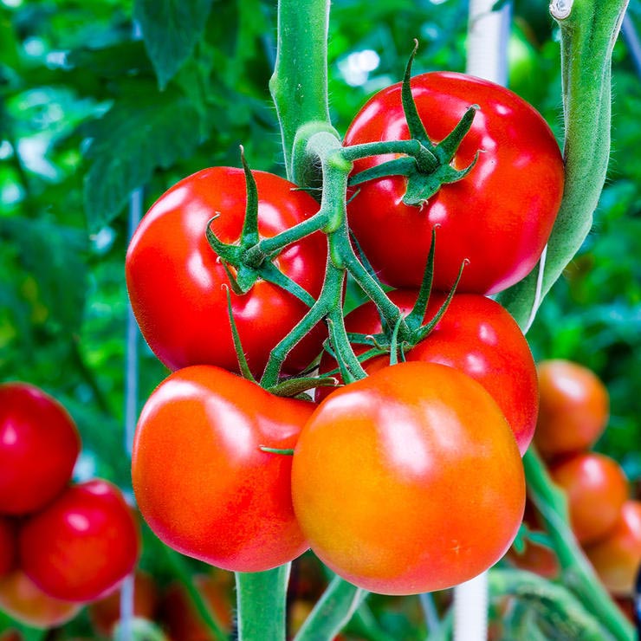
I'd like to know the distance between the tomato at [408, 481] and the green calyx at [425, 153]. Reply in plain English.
The distance is about 109 mm.
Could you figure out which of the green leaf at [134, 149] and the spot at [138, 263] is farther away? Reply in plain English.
I'd go with the green leaf at [134, 149].
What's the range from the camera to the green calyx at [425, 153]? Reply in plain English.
Maybe 427 mm.
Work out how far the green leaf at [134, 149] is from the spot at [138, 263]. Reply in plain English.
231 mm or so.
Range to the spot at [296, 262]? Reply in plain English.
Approximately 449 mm.
